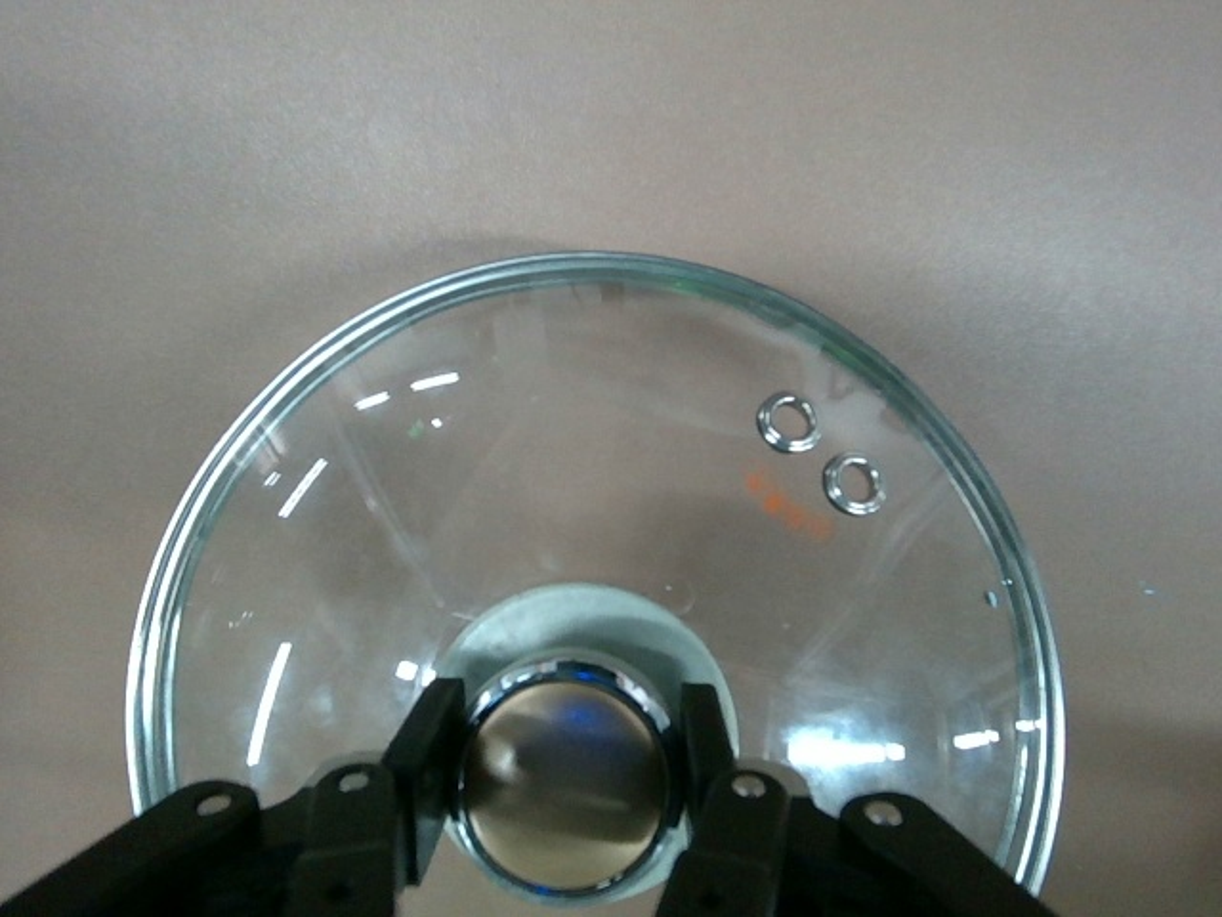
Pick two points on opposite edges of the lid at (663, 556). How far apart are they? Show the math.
Actual size ≈ 21.7 cm
Edge pixels: (177, 512), (1040, 591)
Size in pixels = √((1040 - 177)² + (591 - 512)²) = 867 px
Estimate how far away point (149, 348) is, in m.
0.259
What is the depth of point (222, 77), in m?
0.233
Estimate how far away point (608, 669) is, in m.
0.135
